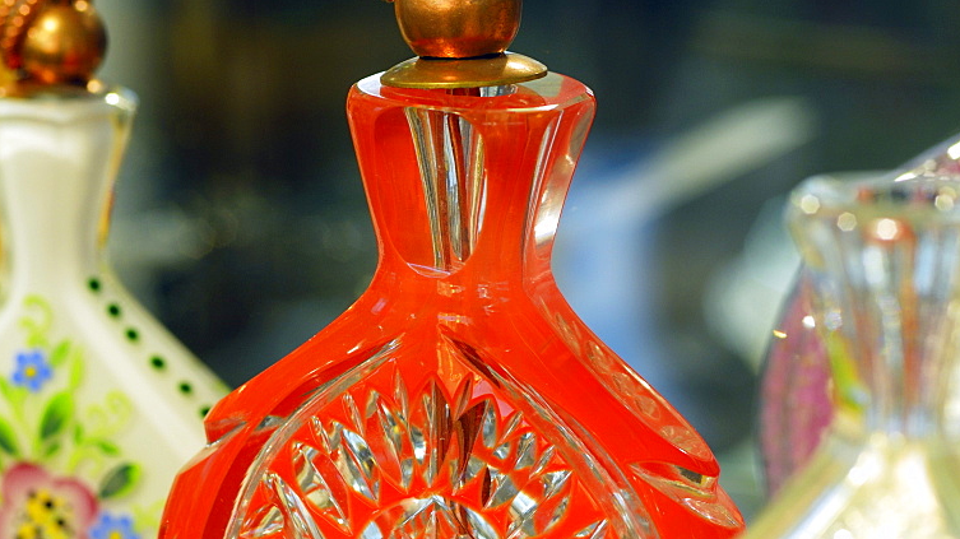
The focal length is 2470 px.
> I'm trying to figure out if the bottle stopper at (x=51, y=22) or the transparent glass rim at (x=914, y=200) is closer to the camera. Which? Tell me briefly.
That would be the transparent glass rim.
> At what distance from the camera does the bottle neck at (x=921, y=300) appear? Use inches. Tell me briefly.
Roughly 9.5 in from the viewpoint.
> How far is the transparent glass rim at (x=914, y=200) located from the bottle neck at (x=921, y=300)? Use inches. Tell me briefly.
~0.4 in
